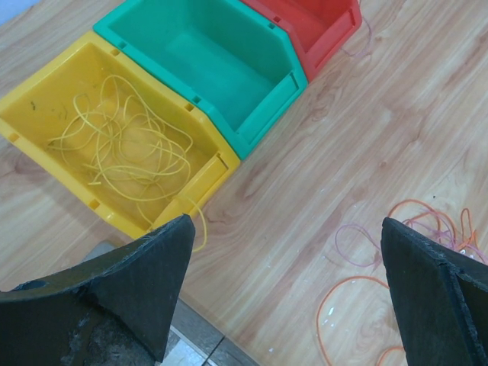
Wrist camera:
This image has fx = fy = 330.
To get the yellow bin @ [117, 136] out of the picture by the shortest sideways route, do I slide it left or right?
Answer: left
If I flick the yellow bin @ [117, 136] sideways toward whichever left-or-right border of the image is closest, does it go left or right?
Answer: left
